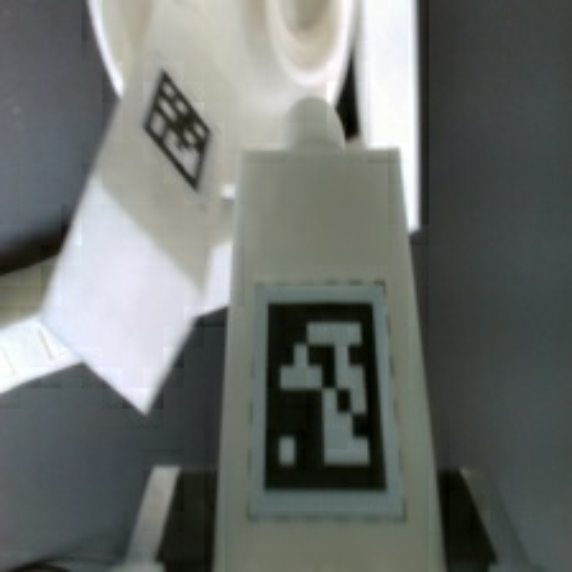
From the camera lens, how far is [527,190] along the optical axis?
22.9 centimetres

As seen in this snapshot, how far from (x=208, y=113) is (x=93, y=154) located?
0.08 metres

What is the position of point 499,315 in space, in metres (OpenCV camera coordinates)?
(0.133, 0.012, 0.258)

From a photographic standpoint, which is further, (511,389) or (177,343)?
(511,389)

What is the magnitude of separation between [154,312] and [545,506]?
1.106 ft

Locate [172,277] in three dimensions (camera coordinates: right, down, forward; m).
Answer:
(-0.035, -0.001, 0.121)

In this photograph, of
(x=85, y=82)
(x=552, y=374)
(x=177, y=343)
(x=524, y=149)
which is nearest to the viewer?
(x=177, y=343)

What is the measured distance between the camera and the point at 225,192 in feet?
0.60

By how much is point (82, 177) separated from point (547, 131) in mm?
245

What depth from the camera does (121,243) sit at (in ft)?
0.38

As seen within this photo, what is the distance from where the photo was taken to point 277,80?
0.19 metres

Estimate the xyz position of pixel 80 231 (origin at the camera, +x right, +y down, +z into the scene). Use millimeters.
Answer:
(-59, -8, 114)

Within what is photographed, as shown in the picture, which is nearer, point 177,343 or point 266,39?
point 177,343

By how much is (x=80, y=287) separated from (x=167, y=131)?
39 millimetres

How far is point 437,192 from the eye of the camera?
225 mm

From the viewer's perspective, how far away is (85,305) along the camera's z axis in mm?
121

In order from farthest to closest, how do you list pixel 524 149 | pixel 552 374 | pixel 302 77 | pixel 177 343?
pixel 552 374
pixel 524 149
pixel 302 77
pixel 177 343

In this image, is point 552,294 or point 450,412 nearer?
point 552,294

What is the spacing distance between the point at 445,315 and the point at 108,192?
0.21 m

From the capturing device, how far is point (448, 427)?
0.948 feet

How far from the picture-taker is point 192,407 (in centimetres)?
26.3

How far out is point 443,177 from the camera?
8.75 inches

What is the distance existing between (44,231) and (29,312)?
0.090ft
